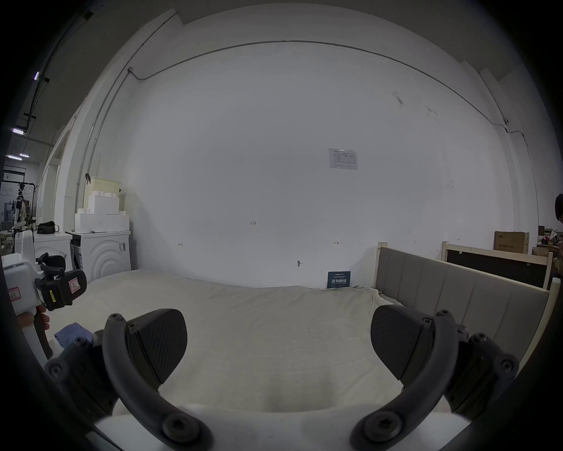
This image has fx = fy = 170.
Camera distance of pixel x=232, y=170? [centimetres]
120.3 centimetres

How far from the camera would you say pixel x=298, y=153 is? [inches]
46.2 inches

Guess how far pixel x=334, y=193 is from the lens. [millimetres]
1161 millimetres

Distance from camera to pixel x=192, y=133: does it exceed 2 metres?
No

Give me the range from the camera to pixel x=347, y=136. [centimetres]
114.8 centimetres

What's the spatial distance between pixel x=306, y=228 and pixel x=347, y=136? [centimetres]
80.8 centimetres

